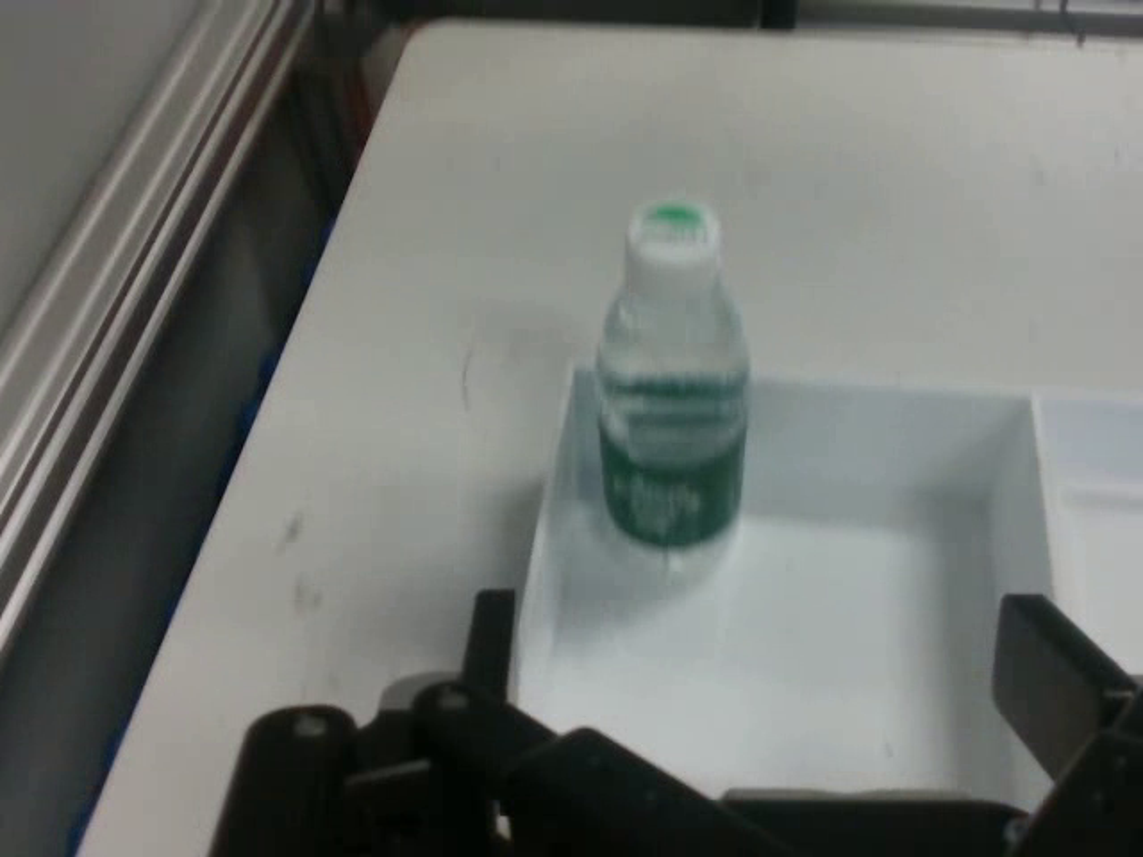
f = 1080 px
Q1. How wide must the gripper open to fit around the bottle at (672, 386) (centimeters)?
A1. 5 cm

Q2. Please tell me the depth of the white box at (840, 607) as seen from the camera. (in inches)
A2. I'd estimate 18 in.

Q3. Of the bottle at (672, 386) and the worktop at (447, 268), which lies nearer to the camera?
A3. The bottle sits closer.

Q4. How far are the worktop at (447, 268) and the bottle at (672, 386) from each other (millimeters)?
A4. roughly 266 mm

